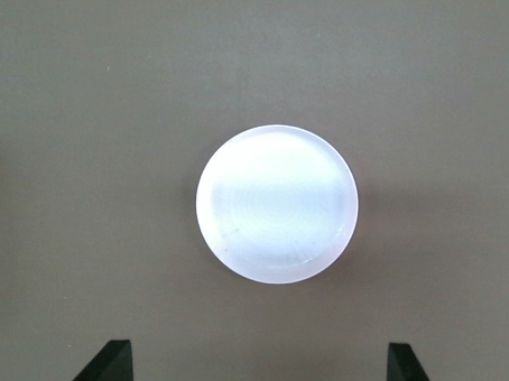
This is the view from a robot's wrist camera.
Is the white disc still farther away than 790 mm along the line the tool tip is pointing? Return a boolean. False
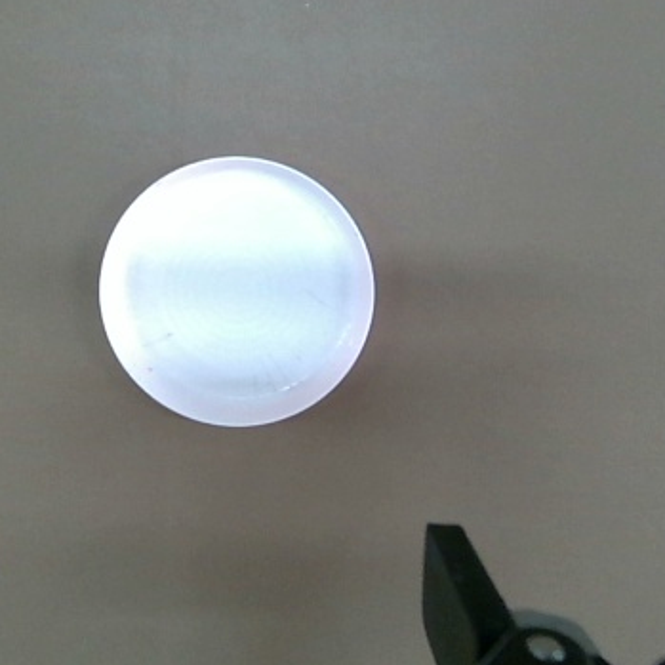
Is the white disc still farther away than 530 mm along the line the tool tip is pointing? Return a boolean. False
